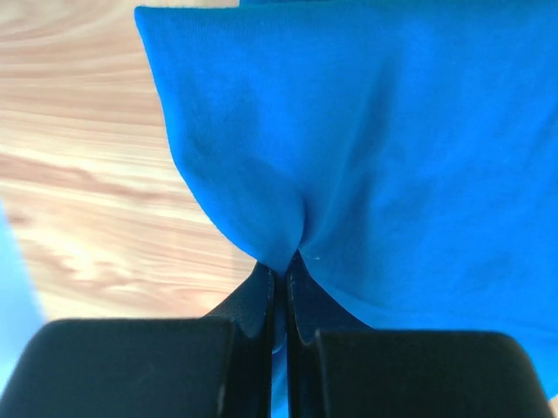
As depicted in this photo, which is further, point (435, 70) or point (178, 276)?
point (178, 276)

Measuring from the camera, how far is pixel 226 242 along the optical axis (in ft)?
0.770

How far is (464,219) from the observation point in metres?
0.170

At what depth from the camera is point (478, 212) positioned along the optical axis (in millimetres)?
168

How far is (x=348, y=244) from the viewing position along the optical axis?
0.571 ft

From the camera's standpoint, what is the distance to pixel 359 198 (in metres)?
0.165

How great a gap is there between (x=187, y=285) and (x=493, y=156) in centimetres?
22.0

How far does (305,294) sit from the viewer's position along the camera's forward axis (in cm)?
9.3

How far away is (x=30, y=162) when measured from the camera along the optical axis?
0.270 meters

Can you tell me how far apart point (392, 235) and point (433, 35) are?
0.093 metres

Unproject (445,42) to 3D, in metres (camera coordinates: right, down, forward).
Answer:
(0.066, -0.070, 0.140)

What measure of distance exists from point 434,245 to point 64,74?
0.253 metres

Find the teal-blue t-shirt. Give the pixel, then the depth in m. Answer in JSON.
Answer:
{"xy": [392, 131], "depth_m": 0.156}

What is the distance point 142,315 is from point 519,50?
320mm

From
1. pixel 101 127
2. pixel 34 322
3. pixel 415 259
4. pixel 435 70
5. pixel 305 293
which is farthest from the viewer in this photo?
pixel 34 322

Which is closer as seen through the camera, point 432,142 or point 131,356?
point 131,356

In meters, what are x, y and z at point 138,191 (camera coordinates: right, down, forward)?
(-0.105, -0.015, 0.243)

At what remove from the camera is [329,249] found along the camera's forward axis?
17.3cm
